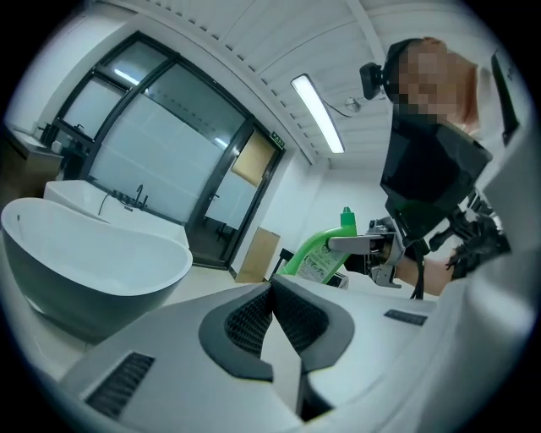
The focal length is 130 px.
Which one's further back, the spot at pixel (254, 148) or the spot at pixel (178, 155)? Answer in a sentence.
Seen from the camera, of the spot at pixel (254, 148) and the spot at pixel (178, 155) the further one is the spot at pixel (254, 148).

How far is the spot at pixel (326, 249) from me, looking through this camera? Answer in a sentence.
The distance from the camera to the spot at pixel (326, 249) is 0.21 meters.

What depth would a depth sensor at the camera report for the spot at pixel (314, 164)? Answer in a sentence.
The z-distance from the camera to the spot at pixel (314, 164) is 2.59 meters.

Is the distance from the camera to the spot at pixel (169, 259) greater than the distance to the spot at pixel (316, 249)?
yep

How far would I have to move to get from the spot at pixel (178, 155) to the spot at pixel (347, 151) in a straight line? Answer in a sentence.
The segment joining the spot at pixel (178, 155) and the spot at pixel (347, 151) has a length of 2.70 meters.

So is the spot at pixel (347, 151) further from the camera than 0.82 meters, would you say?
yep

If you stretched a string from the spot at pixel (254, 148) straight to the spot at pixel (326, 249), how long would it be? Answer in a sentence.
The spot at pixel (254, 148) and the spot at pixel (326, 249) sit about 2.15 meters from each other.

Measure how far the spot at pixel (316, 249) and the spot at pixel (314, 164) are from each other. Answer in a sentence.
The spot at pixel (314, 164) lies at a distance from the spot at pixel (316, 249) of about 2.78 meters.

